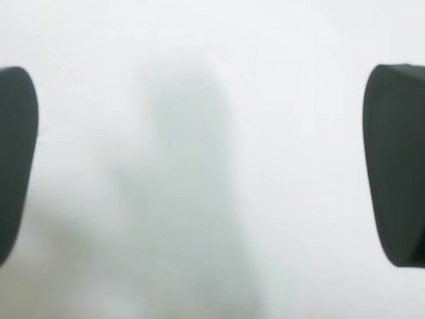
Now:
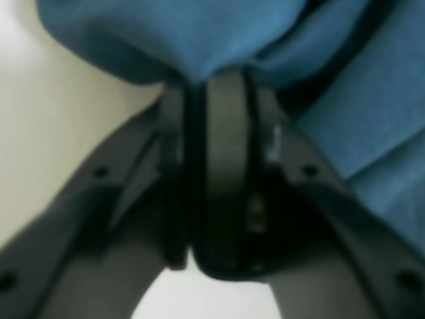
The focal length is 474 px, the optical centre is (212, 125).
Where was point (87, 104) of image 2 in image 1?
out of view
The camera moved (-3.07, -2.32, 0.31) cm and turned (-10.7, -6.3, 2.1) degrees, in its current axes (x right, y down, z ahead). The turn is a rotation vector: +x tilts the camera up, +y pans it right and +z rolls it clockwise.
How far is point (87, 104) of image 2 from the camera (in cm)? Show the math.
In image 1: out of view, so can't triangulate
Depth by eye ≈ 19.5 cm
